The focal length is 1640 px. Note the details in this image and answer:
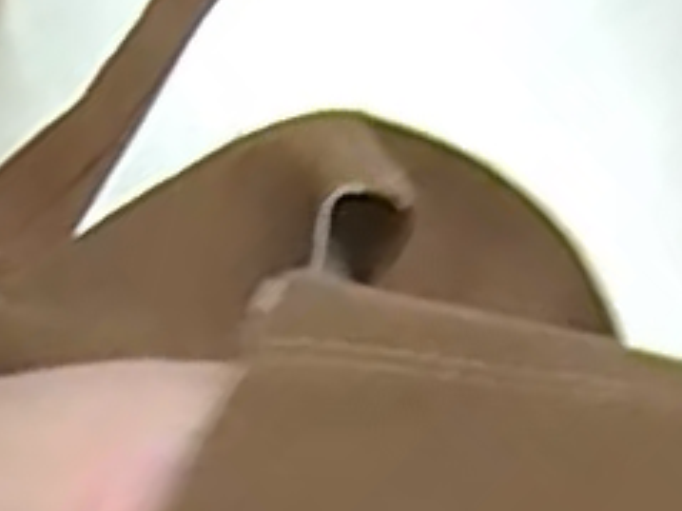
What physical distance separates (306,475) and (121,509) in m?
0.019

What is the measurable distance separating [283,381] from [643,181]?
36.0cm

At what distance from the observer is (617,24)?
541 millimetres

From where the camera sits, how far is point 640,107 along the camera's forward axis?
527 mm

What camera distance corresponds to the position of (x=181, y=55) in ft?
1.728

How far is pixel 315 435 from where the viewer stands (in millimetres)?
168

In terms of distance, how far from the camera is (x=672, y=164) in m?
0.517

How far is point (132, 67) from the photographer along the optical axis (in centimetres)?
52.3

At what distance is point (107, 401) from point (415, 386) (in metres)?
0.032

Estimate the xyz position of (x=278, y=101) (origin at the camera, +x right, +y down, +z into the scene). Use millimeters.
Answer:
(-20, -48, 517)

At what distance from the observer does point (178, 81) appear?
0.521 metres

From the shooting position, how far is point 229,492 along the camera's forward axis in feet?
0.539

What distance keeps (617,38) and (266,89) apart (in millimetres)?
115

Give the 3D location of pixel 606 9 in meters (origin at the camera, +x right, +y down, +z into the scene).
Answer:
(0.086, -0.080, 0.544)

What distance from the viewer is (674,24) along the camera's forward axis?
1.777ft

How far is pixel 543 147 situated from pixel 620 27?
2.06 inches

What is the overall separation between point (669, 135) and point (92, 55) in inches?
7.22

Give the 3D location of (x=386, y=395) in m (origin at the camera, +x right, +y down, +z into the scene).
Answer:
(0.005, 0.014, 0.172)
